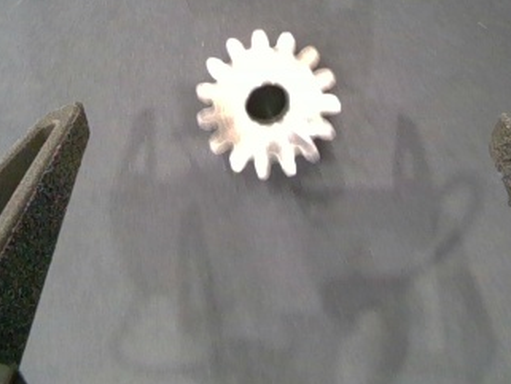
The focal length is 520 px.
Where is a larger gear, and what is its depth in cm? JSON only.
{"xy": [268, 102], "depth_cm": 19.0}
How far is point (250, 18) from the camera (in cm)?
20.6
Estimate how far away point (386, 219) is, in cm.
21.8
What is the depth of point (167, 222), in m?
0.217
